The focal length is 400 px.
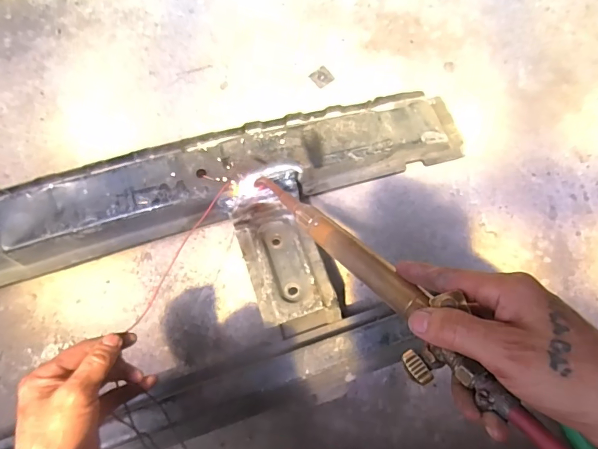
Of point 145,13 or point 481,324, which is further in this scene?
point 145,13

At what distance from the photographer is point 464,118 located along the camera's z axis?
2.183ft

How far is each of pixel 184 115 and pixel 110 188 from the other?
0.717 feet

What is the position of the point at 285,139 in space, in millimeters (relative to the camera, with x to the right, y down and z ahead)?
(-18, -116, 547)

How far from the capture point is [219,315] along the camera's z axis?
1.873ft

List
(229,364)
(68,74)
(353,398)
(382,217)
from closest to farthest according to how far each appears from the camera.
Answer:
(229,364), (353,398), (382,217), (68,74)

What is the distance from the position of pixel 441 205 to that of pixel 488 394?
41.6cm

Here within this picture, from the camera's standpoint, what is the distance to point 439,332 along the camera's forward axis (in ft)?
0.79

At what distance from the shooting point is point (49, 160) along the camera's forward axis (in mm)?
644

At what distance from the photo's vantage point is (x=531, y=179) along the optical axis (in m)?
0.63

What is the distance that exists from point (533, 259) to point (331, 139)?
0.35m

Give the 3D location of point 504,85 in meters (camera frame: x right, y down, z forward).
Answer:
(0.351, -0.238, 0.687)

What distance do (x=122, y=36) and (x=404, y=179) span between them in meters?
0.54

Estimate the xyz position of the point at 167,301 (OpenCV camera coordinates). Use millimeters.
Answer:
(-188, 110, 574)

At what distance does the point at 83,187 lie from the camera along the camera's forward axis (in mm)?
503

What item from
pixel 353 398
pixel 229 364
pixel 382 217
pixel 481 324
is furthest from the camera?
pixel 382 217

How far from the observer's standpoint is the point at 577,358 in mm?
202

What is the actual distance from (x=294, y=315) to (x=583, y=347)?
1.043ft

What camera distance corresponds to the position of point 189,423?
452 mm

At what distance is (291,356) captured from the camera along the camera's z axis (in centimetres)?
46.8

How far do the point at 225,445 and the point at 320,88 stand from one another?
0.56 m

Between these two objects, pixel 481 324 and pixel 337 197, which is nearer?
pixel 481 324

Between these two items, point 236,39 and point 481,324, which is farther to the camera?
point 236,39
